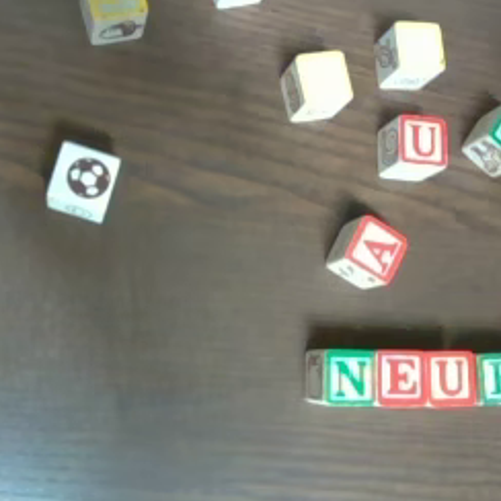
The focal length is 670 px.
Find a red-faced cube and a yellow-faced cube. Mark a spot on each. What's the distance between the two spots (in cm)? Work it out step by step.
Red-faced cube: at (415, 134), depth ≈ 38.9 cm
Yellow-faced cube: at (113, 3), depth ≈ 35.5 cm
Gap in the image plane ≈ 18.2 cm
Depth gap = 38.9 - 35.5 = 3.4 cm
Total distance = √(gap in the image plane² + depth gap²) = √(18.2² + 3.4²) = 18.5 cm
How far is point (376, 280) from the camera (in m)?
0.37
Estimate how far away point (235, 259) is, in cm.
38.3
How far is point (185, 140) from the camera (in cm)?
38.7
